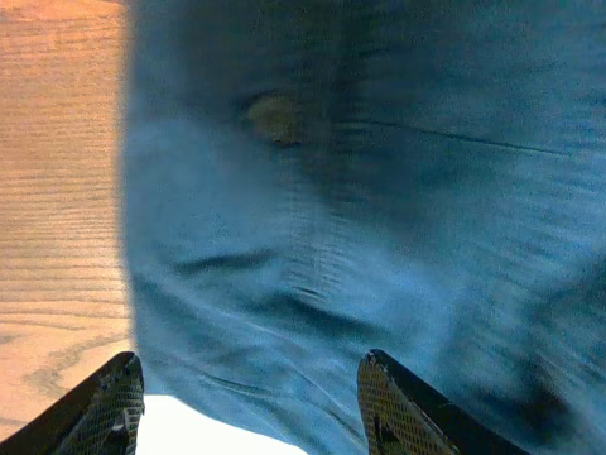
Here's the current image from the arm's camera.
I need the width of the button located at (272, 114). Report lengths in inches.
Roughly 1.0 in
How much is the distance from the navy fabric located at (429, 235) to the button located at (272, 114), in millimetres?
Roughly 114 mm
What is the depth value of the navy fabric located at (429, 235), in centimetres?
Roughly 23.7 cm
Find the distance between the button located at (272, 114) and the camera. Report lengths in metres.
Roughly 0.226 m
